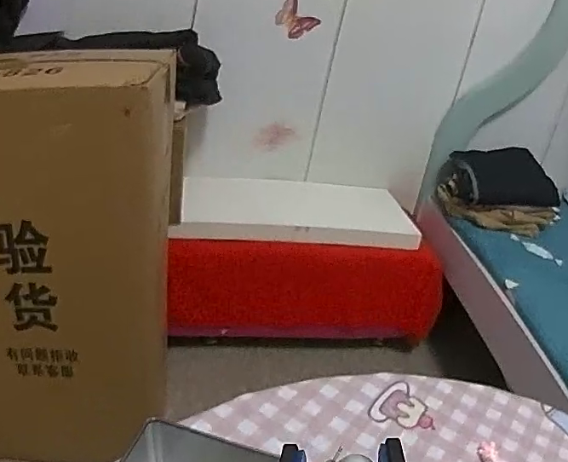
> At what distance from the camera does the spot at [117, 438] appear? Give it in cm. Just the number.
103.8
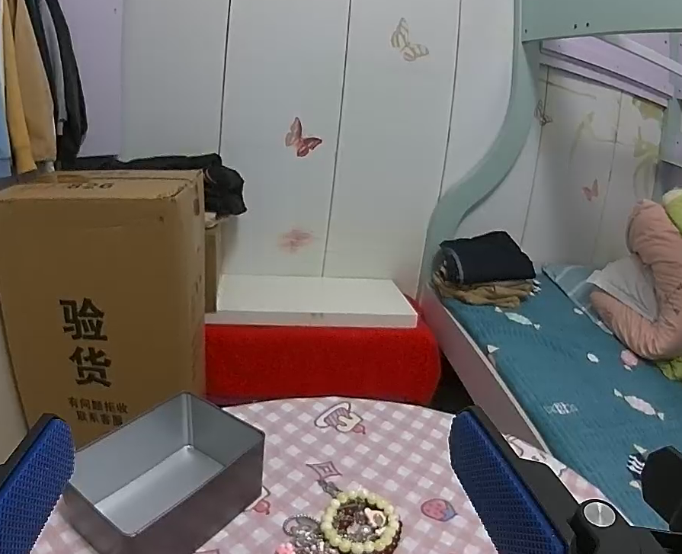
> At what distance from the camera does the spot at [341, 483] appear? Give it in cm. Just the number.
39.8
